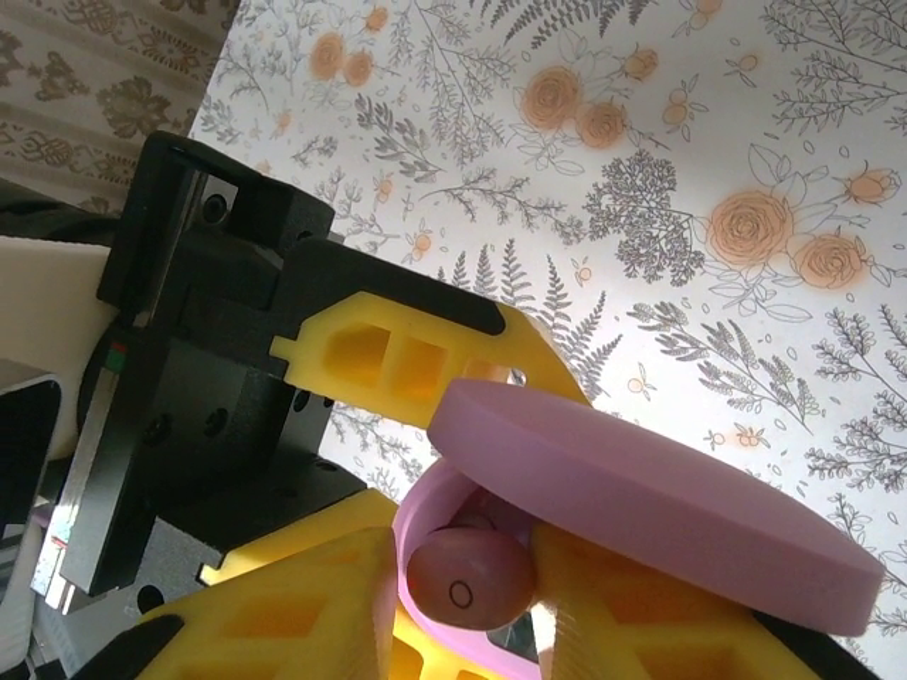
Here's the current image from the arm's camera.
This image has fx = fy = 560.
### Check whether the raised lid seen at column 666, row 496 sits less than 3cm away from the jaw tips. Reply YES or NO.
NO

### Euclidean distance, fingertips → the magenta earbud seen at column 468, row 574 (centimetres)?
approx. 0.8cm

